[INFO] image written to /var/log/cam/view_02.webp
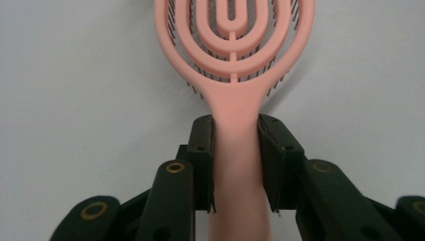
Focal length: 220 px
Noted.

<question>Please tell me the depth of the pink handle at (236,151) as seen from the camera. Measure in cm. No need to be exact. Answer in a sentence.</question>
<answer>The pink handle at (236,151) is at a depth of 8 cm.</answer>
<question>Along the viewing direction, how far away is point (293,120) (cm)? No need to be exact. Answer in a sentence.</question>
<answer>Point (293,120) appears at a camera distance of 12 cm.</answer>
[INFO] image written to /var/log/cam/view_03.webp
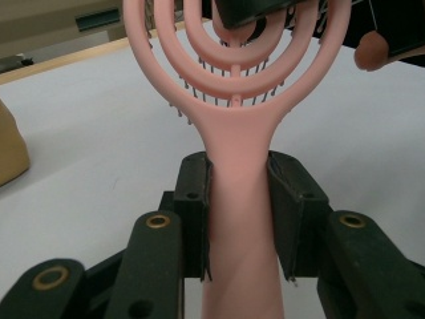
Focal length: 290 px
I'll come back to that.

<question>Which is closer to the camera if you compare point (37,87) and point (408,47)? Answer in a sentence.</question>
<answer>Between point (37,87) and point (408,47), the one that comes first in depth is point (408,47).</answer>
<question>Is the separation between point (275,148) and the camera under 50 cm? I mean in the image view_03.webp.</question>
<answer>yes</answer>
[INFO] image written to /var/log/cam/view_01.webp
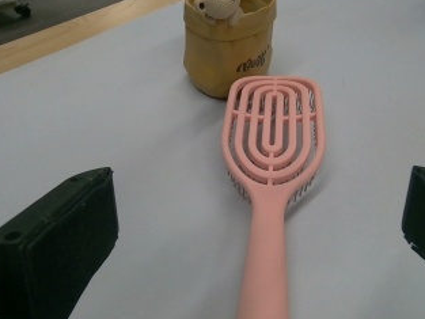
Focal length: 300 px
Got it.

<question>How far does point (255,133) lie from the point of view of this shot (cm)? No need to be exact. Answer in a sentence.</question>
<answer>The camera is separated from point (255,133) by 21 cm.</answer>
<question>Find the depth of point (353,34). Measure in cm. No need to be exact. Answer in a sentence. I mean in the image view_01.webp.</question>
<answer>By my estimate, point (353,34) is 34 cm from the camera.</answer>
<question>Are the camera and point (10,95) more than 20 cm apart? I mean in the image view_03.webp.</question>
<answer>yes</answer>
